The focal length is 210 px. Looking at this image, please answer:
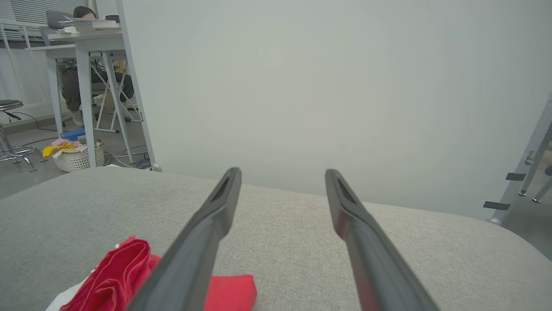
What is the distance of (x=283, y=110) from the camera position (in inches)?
25.15

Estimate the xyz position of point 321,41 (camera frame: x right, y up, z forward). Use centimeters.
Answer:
(12.0, 29.0, 53.9)

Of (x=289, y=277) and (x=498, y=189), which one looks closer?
(x=289, y=277)

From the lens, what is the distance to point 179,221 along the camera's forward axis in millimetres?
362

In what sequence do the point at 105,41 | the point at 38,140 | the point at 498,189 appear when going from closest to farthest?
the point at 498,189 < the point at 105,41 < the point at 38,140

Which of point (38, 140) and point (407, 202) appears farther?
point (38, 140)

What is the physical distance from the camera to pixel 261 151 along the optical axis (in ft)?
2.346

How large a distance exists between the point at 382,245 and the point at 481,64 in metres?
0.636

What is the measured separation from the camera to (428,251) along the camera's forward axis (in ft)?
1.023

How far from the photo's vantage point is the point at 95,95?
256.7 cm

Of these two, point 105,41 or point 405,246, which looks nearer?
point 405,246

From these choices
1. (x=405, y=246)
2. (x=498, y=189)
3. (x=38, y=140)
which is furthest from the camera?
(x=38, y=140)

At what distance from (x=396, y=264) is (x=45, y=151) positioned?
1.924m

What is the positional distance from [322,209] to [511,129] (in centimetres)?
52.0

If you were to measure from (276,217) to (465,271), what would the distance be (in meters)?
0.285

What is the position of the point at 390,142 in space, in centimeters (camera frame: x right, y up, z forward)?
(32.1, 3.2, 58.5)

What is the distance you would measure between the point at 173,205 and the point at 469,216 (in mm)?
790

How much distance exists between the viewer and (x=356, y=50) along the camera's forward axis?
0.525 metres

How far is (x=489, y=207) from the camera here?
572 mm

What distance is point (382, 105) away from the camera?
55.6 centimetres

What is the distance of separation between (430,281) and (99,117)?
122.46 inches

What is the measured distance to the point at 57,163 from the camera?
4.393ft

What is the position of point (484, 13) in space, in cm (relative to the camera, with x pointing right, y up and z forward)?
(45.1, 30.3, 42.3)
